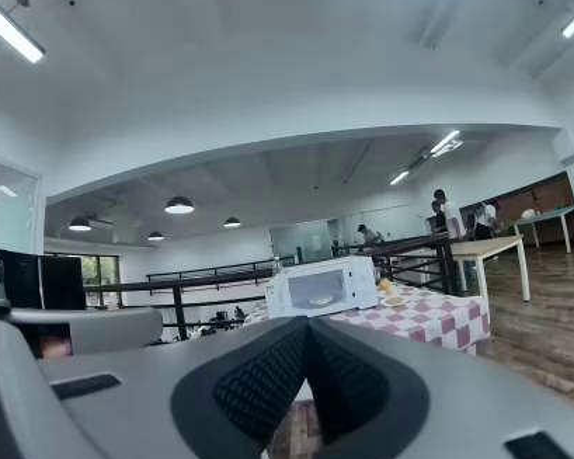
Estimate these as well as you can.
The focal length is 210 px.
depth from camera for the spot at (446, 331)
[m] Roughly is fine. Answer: 0.6 m
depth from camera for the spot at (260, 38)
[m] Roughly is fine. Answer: 1.8 m
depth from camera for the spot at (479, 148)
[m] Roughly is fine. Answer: 3.6 m
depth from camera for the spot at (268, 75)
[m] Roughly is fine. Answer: 1.8 m
